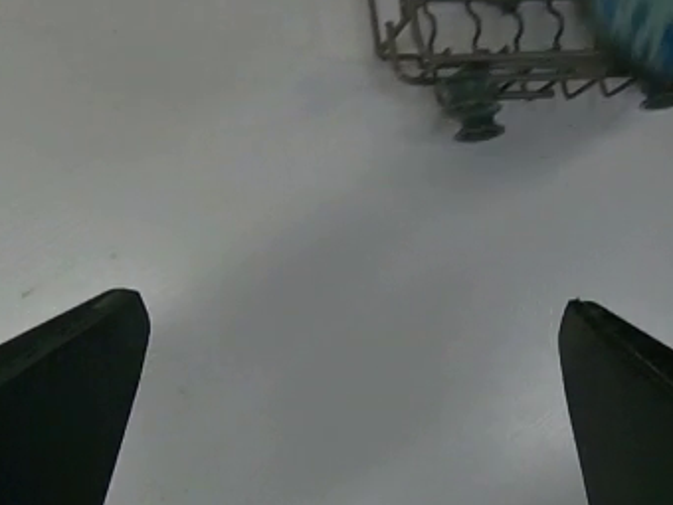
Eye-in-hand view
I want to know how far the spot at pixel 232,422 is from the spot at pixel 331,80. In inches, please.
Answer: 8 in
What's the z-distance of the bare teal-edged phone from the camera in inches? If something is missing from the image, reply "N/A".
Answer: N/A
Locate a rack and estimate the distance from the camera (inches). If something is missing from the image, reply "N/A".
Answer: 428,22, 18 in
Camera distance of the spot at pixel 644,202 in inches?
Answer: 19 in
